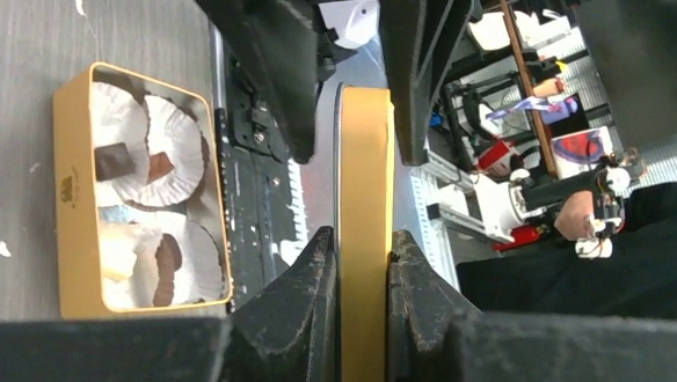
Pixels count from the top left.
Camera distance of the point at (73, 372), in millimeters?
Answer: 34 mm
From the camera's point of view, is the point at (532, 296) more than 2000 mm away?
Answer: no
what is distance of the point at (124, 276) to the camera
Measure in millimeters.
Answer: 391 mm
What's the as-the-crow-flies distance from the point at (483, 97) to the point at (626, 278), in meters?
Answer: 2.621 m
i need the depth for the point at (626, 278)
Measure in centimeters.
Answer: 95.8 cm
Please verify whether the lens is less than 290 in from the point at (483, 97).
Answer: yes
